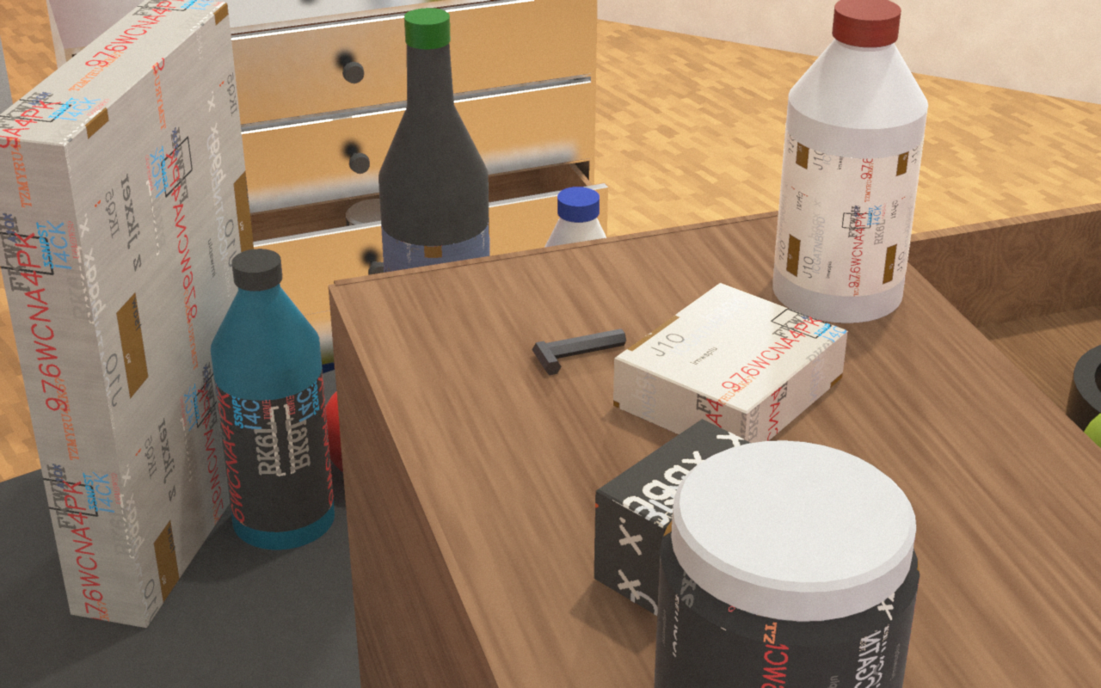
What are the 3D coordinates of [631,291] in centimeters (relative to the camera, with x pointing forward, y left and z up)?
(82.9, -4.1, 2.6)

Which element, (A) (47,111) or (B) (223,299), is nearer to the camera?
(A) (47,111)

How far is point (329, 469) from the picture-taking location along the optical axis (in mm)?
1097

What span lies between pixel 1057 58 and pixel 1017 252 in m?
2.617

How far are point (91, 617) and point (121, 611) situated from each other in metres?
0.024

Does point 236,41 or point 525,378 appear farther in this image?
point 236,41

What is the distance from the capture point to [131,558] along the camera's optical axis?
39.39 inches

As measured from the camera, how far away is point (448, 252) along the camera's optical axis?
114.0cm

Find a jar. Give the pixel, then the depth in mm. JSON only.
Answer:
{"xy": [786, 573], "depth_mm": 484}

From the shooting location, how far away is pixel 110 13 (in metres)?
2.080

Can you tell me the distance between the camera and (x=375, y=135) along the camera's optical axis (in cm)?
217.0

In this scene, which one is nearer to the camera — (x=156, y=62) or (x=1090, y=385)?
(x=1090, y=385)

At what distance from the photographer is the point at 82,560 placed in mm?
1012

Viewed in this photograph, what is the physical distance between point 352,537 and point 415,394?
7.19 inches

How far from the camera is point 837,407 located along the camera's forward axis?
743 mm

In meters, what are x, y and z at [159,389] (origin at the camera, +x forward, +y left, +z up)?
(1.003, 0.236, -0.027)

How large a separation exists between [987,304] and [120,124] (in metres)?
0.502

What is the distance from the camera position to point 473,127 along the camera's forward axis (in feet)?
7.265
